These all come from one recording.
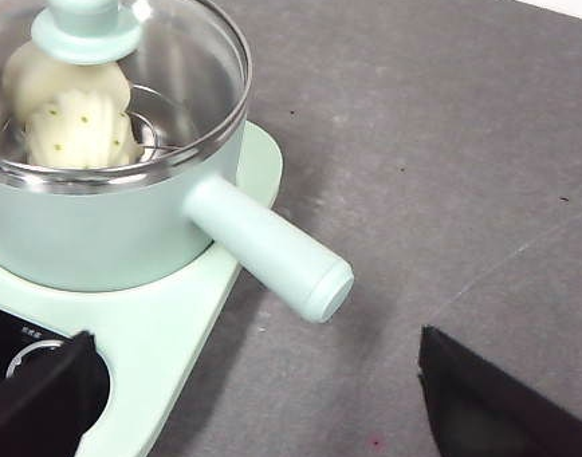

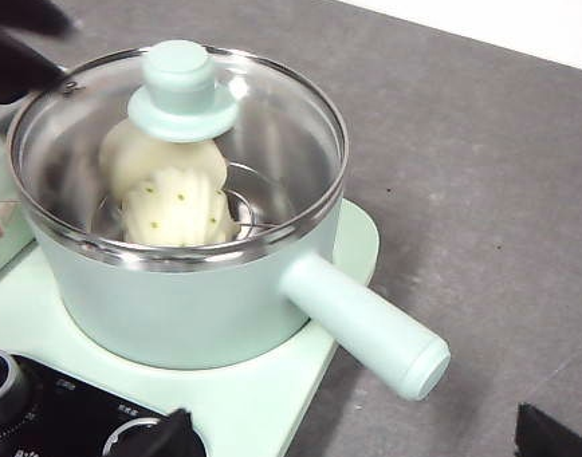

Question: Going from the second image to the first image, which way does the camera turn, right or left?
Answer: right

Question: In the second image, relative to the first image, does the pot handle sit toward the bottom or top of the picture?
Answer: bottom

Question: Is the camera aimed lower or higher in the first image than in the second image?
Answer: lower

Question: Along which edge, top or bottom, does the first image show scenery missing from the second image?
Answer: bottom

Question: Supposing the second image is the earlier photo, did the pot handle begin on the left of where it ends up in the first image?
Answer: no

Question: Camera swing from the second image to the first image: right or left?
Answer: right

